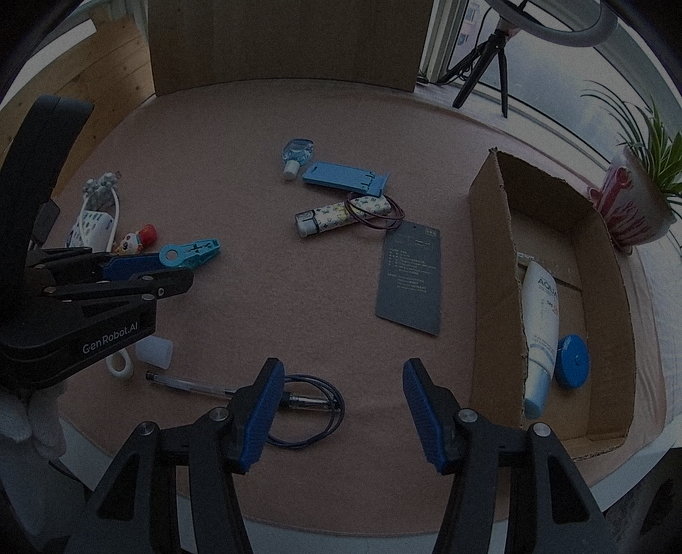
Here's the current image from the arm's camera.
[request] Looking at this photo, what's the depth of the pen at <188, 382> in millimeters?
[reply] 155mm
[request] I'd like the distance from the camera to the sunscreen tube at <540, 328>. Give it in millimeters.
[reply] 151mm
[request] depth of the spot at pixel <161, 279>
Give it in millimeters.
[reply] 136mm
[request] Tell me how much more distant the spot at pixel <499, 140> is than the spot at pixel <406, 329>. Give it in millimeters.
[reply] 124mm
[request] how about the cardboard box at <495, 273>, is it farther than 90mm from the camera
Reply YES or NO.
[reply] YES
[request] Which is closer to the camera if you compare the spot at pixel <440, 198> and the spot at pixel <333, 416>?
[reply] the spot at pixel <333, 416>
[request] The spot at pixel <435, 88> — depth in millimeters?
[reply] 378mm
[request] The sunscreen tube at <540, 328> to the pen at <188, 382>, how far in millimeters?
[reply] 257mm
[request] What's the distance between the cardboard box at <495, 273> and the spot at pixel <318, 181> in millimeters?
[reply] 168mm
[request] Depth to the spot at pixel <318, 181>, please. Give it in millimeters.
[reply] 223mm
